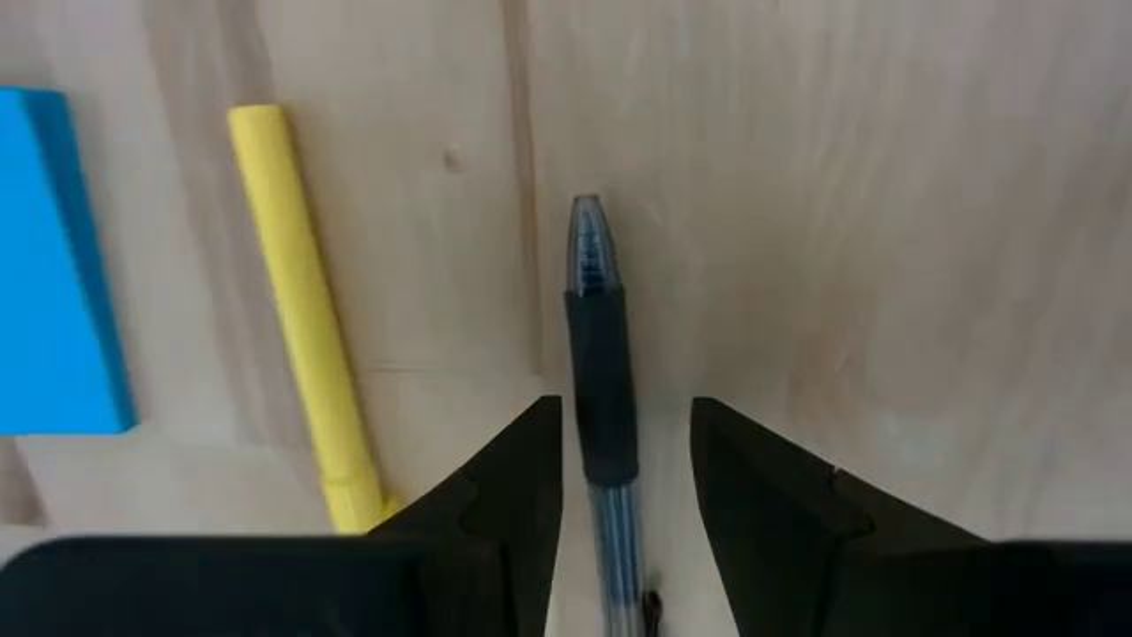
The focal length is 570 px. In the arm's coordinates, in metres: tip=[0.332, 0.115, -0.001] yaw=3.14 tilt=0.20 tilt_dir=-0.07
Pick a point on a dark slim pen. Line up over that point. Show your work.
Dark slim pen: at (595, 292)
Spot straight below the gripper: (623, 418)
Gap right in the picture: about -0.006 m
Gap up in the picture: about 0.025 m
Picture right, in the arm's axes = (cos(yaw), sin(yaw)) = (cos(3.14), sin(3.14)) = (-1.000, 0.002)
Picture up, in the arm's axes = (-sin(yaw), cos(yaw)) = (-0.002, -1.000)
Move = gap right * picture right + gap up * picture up = -0.006 * (-1.000, 0.002) + 0.025 * (-0.002, -1.000) = (0.006, -0.025) m
Target = tip + move = (0.332, 0.115) + (0.006, -0.025) = (0.338, 0.090) m
Length of the move = sqrt(0.006^2 + (-0.025)^2) = 0.026 m
Lined up before moving (within 0.02 m)? 0.026 >= 0.02, so no
